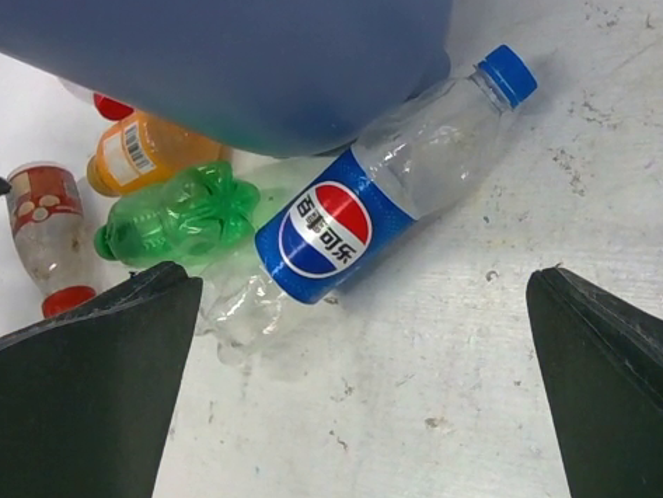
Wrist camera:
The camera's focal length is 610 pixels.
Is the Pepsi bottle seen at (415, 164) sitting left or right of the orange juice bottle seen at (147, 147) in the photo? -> right
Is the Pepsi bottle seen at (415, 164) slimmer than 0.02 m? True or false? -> false
